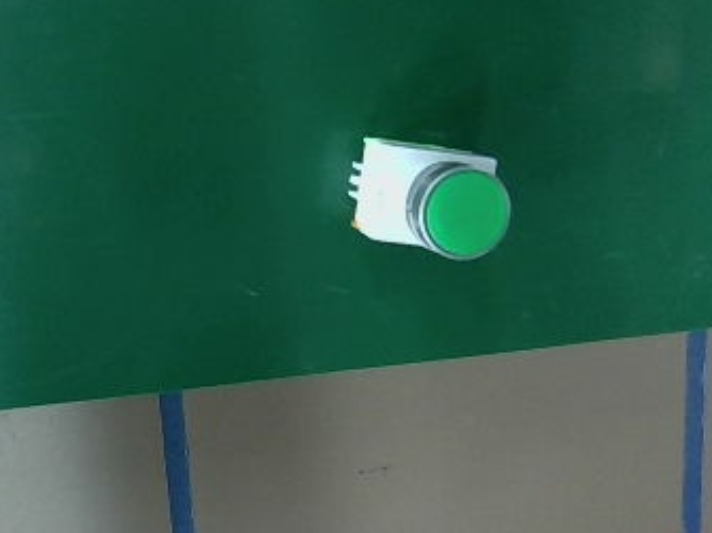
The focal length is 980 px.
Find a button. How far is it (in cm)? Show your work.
Location: (441, 196)
Endpoints: (427, 232), (507, 192)
Size in pixels = sqrt((507 - 427)^2 + (232 - 192)^2) = 89 px
Actual size ≈ 2.7 cm
Depth = focal length * actual size / size in pixels = 980 * 2.7 / 89 = 29.7 cm
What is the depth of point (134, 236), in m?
0.332
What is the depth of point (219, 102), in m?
0.329
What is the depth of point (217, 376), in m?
0.343
